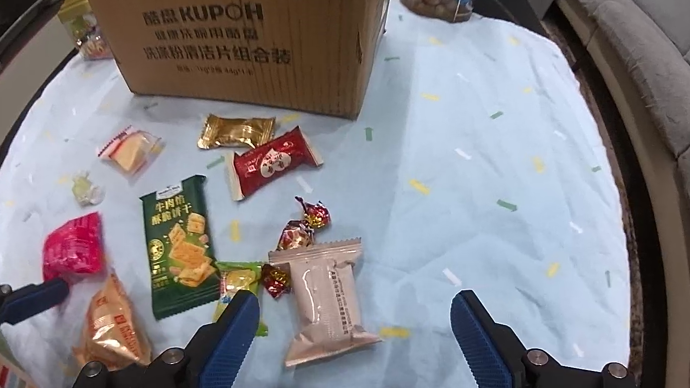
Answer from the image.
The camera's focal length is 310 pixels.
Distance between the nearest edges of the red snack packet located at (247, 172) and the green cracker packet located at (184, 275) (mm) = 18
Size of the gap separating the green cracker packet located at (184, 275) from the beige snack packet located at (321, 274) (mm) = 35
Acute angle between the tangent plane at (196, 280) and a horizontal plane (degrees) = 24
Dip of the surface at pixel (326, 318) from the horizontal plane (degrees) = 7
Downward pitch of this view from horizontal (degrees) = 60
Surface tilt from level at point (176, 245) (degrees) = 1
